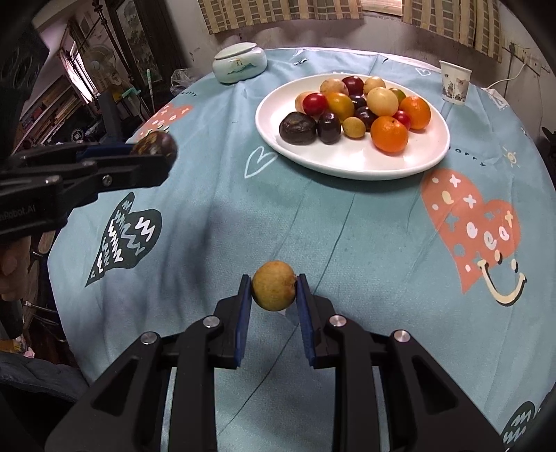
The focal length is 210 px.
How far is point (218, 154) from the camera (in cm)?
27.2
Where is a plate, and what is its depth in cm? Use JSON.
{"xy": [351, 156], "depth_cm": 21.5}
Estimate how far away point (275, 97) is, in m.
0.28
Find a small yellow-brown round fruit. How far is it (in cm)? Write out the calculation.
Location: (273, 285)
Endpoints: (274, 260), (274, 311)
Size in pixels = 311 - 260 = 51 px
Actual size: about 2.8 cm
Distance from the camera = focal length * actual size / size in pixels = 210 * 2.8 / 51 = 11.5 cm
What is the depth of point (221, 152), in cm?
27.4
